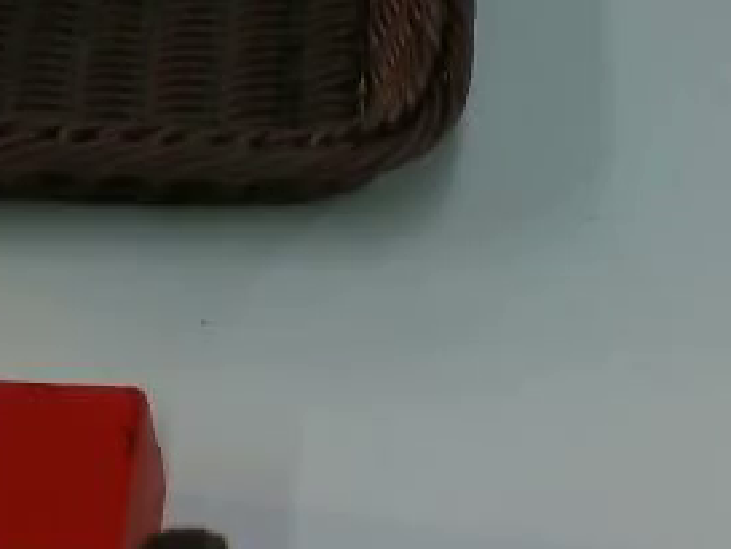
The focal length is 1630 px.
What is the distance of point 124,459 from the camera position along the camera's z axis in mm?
386

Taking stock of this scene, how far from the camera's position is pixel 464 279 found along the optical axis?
0.480m

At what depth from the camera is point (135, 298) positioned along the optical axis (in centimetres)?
47.8

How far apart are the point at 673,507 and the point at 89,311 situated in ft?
0.568

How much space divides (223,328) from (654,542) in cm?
13.4

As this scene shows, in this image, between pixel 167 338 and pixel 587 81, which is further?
pixel 587 81

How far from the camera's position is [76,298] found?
0.478 metres

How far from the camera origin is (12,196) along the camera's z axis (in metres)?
0.497

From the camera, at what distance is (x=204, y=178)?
17.58 inches

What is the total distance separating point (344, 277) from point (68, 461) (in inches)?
4.85

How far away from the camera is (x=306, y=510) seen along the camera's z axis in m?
0.435

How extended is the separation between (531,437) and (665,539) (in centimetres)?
4.4

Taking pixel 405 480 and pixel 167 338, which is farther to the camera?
pixel 167 338

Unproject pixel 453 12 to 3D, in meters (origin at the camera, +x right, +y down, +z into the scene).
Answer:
(0.025, -0.075, 0.461)

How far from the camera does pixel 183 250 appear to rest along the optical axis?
0.489 metres

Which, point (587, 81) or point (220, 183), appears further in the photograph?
point (587, 81)

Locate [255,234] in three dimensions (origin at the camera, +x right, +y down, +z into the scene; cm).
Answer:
(-3.3, -1.2, 49.2)

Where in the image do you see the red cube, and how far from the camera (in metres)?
(44, 512), 0.378 metres
